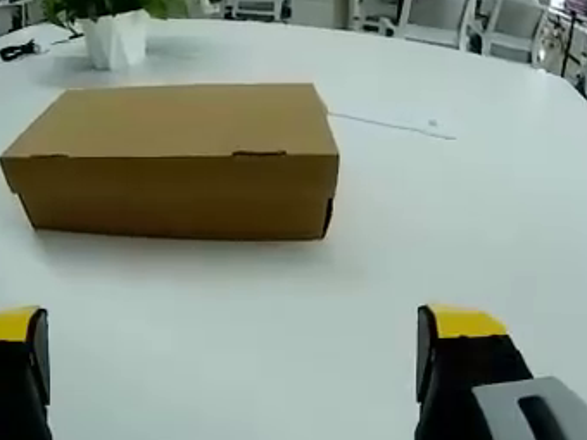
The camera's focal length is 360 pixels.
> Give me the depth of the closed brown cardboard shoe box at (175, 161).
26.0 centimeters
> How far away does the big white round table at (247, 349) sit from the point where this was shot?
24.6 centimeters
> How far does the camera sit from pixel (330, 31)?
96.6 centimeters
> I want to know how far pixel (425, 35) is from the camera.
189.1 centimeters
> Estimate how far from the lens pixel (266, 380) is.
22.9 centimeters
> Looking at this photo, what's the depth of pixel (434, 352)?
9.0 centimeters
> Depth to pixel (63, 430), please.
17.5 centimeters
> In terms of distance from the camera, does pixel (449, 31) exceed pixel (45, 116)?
Yes
